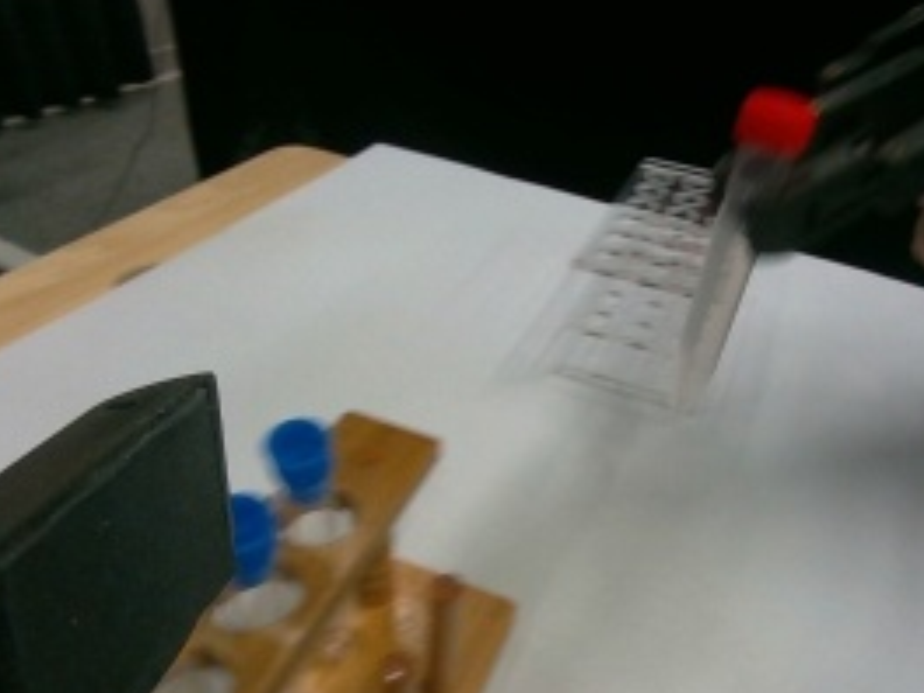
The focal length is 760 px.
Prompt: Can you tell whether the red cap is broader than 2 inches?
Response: No

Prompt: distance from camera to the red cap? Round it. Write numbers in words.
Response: Nine inches

